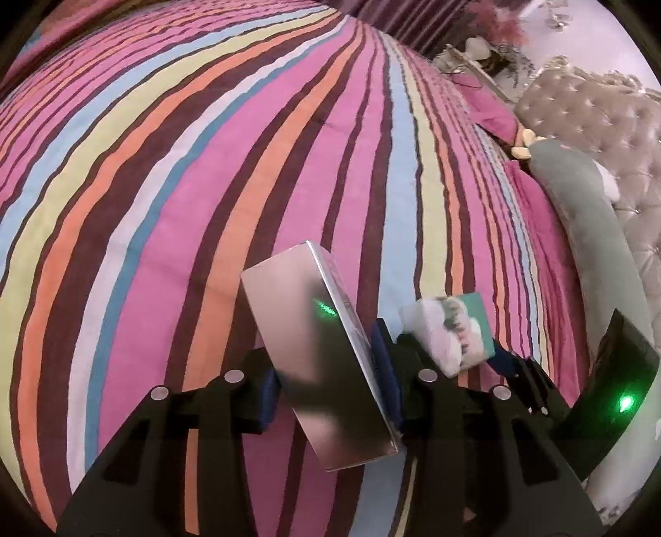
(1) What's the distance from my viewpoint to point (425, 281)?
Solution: 17.6 cm.
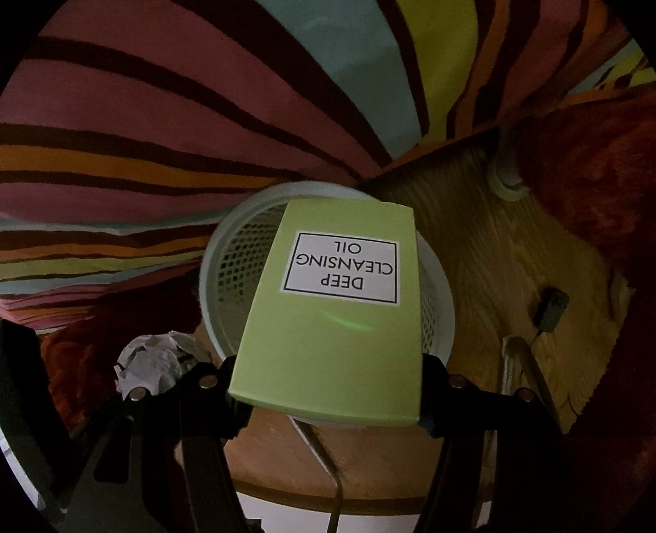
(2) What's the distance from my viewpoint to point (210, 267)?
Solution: 23.3 cm.
